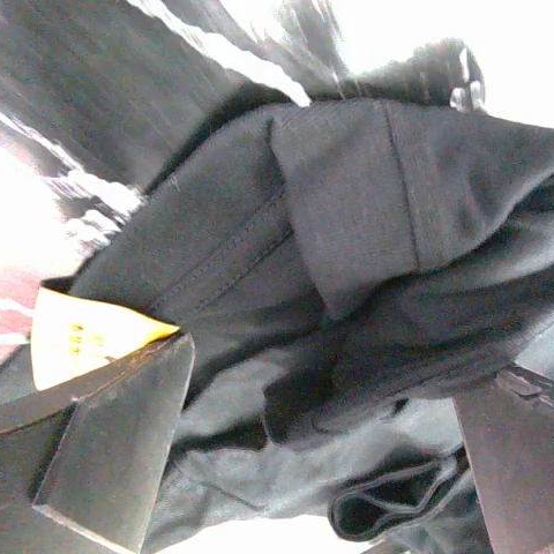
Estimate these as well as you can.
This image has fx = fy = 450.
The arm's lateral step to align the jaws with the yellow tag near column 76, row 339 is 66 mm left.
The lateral offset of the black t-shirt near column 410, row 231 from the gripper fingertips is 23 mm right.
